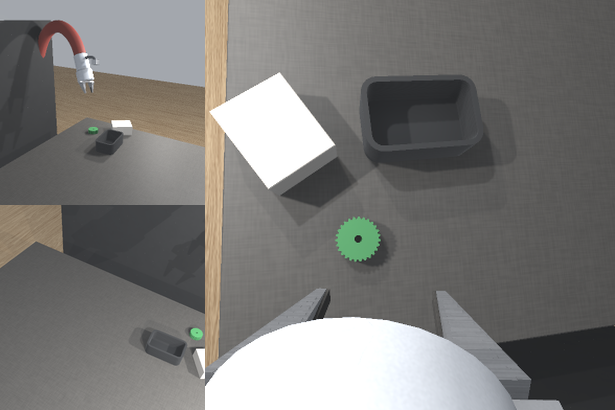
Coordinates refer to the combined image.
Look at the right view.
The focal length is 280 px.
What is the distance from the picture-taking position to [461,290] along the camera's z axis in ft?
1.130

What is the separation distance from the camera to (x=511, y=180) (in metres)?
0.375

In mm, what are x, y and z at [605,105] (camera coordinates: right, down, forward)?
(292, -149, 422)

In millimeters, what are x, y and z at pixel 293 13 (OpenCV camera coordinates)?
(-145, -238, 336)

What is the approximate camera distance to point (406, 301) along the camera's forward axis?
32.9 centimetres

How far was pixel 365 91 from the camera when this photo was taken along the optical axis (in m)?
0.295

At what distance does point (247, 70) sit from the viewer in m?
0.317

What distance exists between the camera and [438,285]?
0.339 meters

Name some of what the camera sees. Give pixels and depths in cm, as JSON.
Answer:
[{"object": "box", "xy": [275, 134], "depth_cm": 27.3}, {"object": "tray", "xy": [418, 117], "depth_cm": 35.3}, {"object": "gear", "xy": [366, 242], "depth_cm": 30.8}]

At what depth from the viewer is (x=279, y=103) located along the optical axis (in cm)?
27.7

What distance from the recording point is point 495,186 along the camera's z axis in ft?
1.210
